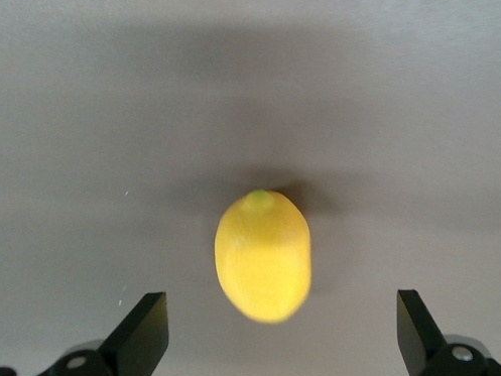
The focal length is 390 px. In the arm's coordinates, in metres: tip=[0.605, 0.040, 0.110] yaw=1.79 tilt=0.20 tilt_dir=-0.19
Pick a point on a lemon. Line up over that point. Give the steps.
Lemon: at (261, 249)
Where the gripper would land: (299, 212)
Error right in the picture: about -0.020 m
Error up in the picture: about -0.013 m
Picture right, in the arm's axes = (cos(yaw), sin(yaw)) = (cos(1.79), sin(1.79)) = (-0.217, 0.976)
Picture up, in the arm's axes = (-sin(yaw), cos(yaw)) = (-0.976, -0.217)
Move = error right * picture right + error up * picture up = -0.020 * (-0.217, 0.976) + (-0.013) * (-0.976, -0.217) = (0.017, -0.017) m
Target = tip + move = (0.605, 0.040) + (0.017, -0.017) = (0.622, 0.023) m
Distance to move = sqrt(0.017^2 + (-0.017)^2) = 0.024 m
Already lined up (within 0.02 m)? 0.024 >= 0.02, so no
